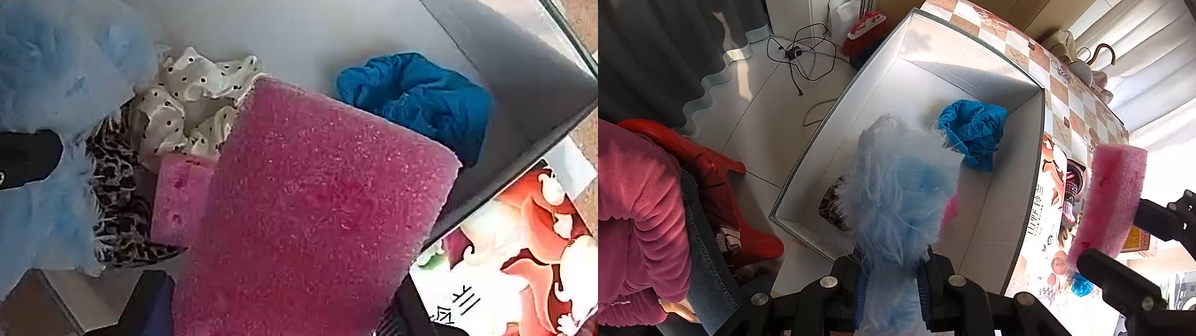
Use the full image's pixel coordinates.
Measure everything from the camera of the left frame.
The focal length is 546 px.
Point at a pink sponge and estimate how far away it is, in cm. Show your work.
Position in the image: (316, 235)
Opposite edges: (204, 208), (392, 294)
Apparent size = sqrt((392 - 204)^2 + (294 - 208)^2) = 207 px
Physical size: about 4.1 cm
Depth = focal length * physical size / apparent size = 546 * 4.1 / 207 = 10.8 cm
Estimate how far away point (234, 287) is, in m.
0.106
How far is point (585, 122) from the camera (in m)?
0.353
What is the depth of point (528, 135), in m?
0.342
